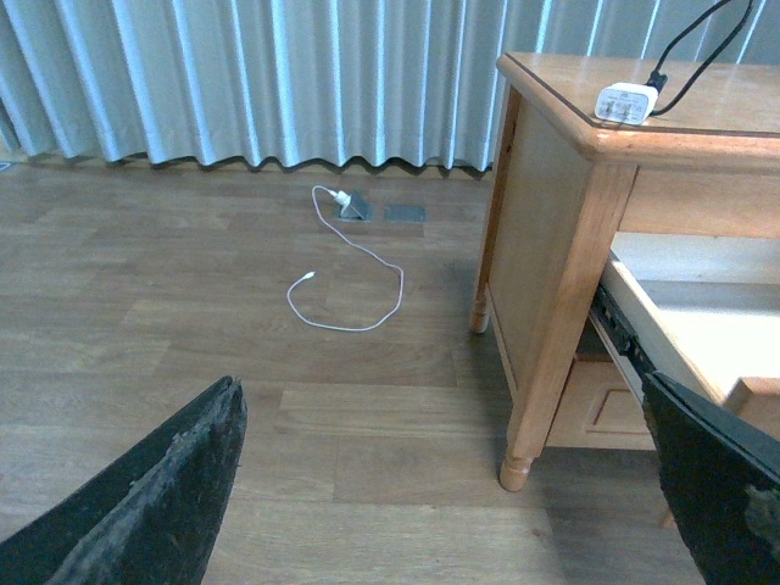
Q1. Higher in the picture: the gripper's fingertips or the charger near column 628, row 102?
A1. the charger near column 628, row 102

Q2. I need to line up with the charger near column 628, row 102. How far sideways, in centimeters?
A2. right by 17.7

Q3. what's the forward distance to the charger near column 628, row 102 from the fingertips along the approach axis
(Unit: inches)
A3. 12.7

